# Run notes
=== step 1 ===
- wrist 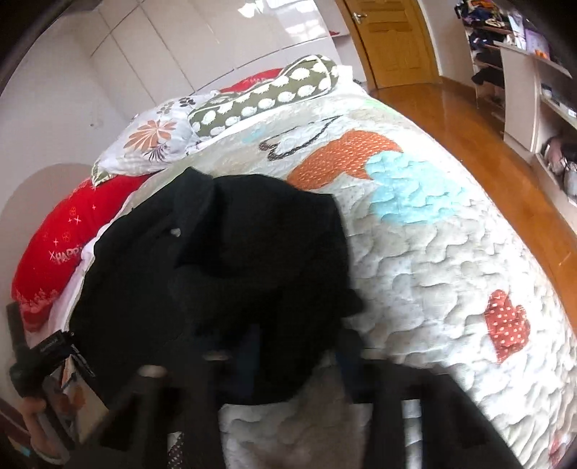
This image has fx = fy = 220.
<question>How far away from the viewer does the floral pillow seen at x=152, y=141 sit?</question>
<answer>~53.6 centimeters</answer>
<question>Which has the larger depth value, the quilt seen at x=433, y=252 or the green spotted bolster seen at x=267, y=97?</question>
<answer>the green spotted bolster</answer>
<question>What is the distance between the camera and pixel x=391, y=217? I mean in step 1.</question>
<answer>~14.4 centimeters</answer>
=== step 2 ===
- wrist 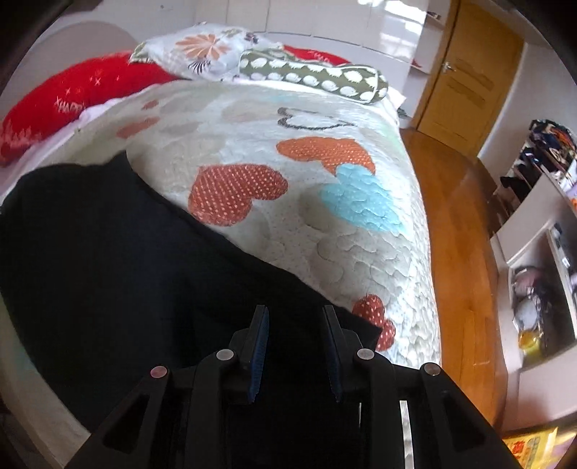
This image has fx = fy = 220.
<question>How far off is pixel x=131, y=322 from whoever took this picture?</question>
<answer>~11.5 centimeters</answer>
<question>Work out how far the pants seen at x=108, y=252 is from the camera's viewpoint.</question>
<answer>~13.2 centimeters</answer>
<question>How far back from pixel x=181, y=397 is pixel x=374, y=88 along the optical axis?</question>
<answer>~35.6 centimeters</answer>
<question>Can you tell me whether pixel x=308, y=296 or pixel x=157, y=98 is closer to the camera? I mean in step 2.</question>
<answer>pixel x=308, y=296</answer>
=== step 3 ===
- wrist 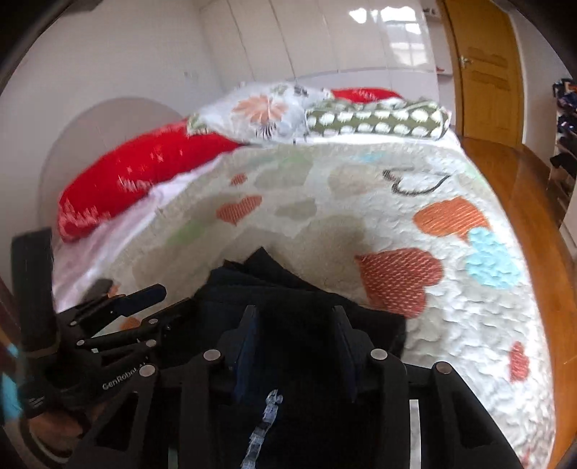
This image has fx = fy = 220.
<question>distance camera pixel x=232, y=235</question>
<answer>~34.7 centimeters</answer>
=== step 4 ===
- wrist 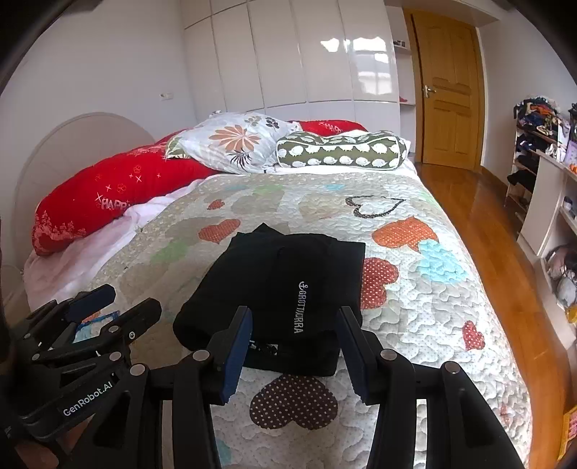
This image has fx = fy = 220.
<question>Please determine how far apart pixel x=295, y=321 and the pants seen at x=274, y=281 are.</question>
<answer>~5.7 centimeters</answer>
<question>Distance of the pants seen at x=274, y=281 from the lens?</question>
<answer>~24.7 centimeters</answer>
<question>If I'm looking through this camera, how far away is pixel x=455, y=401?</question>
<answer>~4.6 centimeters</answer>
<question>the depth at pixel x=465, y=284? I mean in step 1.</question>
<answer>~10.0 centimeters</answer>
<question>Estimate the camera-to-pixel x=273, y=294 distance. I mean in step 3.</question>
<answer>~17.6 centimeters</answer>
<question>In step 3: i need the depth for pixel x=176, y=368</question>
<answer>~7.0 centimeters</answer>
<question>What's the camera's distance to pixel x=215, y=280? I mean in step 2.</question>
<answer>~13.9 centimeters</answer>
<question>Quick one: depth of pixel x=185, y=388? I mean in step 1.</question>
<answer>~5.9 centimeters</answer>
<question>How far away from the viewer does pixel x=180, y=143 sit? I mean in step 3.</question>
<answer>~66.5 centimeters</answer>
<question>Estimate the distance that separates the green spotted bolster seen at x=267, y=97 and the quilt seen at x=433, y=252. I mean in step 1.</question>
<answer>~52.5 centimeters</answer>
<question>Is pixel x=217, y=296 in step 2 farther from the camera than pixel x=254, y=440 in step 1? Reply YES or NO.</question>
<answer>YES</answer>
